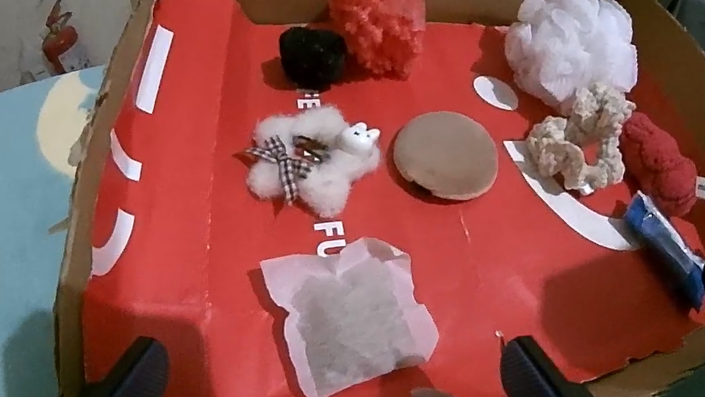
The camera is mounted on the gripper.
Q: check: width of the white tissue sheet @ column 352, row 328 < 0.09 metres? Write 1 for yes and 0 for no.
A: 1
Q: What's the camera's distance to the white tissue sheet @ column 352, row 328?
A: Approximately 14.6 centimetres.
